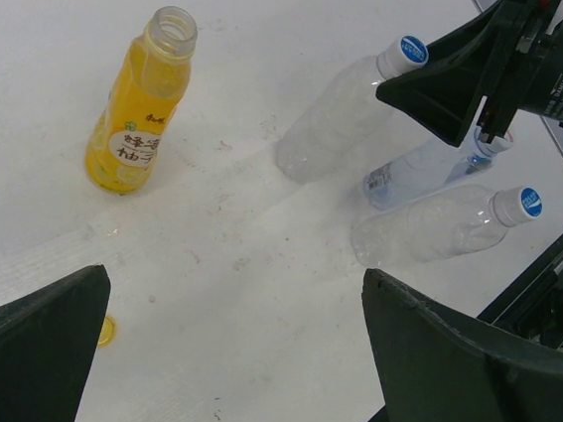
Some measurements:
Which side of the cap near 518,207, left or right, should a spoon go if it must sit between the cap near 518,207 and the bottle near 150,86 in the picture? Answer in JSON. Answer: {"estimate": "left"}
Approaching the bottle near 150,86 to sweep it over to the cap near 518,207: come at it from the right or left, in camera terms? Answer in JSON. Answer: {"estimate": "left"}
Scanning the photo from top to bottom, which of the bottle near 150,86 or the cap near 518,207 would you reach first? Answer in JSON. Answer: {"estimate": "the bottle"}
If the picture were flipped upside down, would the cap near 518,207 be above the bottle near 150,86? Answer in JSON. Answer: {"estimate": "yes"}
